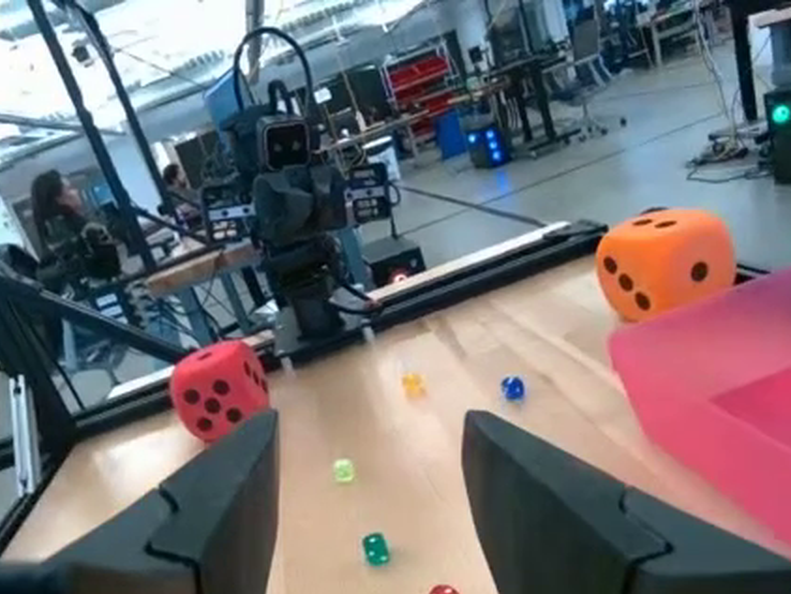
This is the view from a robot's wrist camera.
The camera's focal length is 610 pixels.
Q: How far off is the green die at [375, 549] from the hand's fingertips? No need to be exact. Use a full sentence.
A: The green die at [375, 549] sits 29 centimetres from the gripper's fingertips.
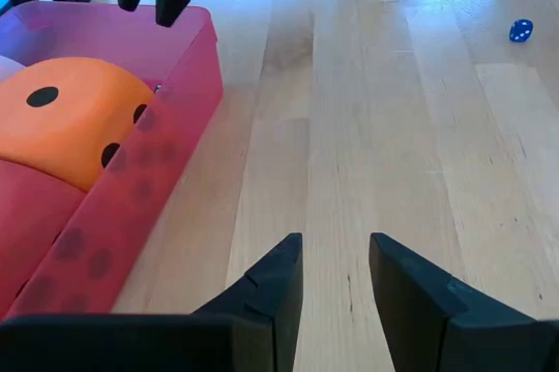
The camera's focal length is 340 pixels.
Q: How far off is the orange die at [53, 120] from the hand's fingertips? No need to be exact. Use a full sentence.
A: The orange die at [53, 120] sits 16 centimetres from the gripper's fingertips.
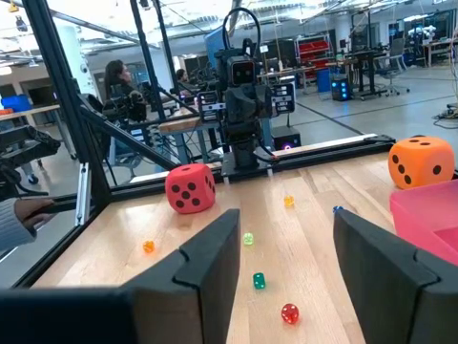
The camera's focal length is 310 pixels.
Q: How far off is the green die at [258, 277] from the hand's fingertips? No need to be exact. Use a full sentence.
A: The green die at [258, 277] sits 29 centimetres from the gripper's fingertips.
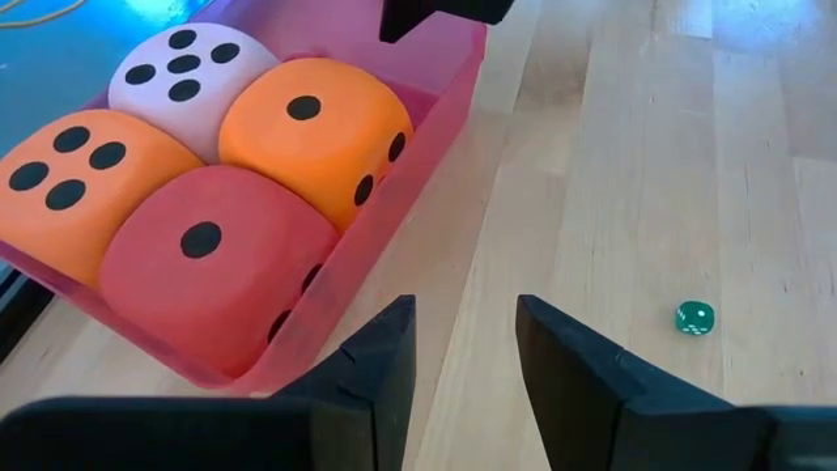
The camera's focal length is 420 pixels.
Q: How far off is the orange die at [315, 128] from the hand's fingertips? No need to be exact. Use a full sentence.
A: The orange die at [315, 128] sits 13 centimetres from the gripper's fingertips.
